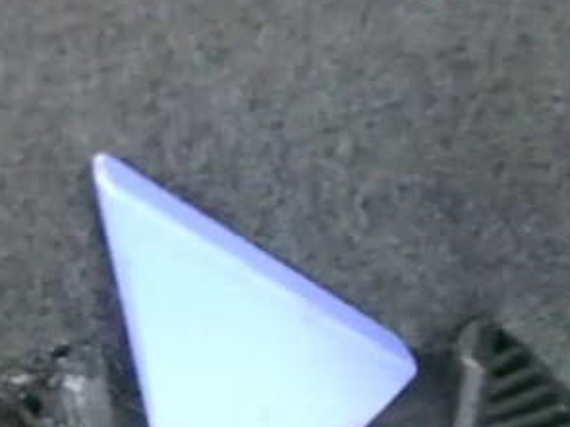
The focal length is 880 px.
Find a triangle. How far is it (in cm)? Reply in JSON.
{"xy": [228, 348], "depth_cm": 12.2}
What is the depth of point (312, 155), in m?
0.12
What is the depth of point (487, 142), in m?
0.12
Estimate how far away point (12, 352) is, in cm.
12.7
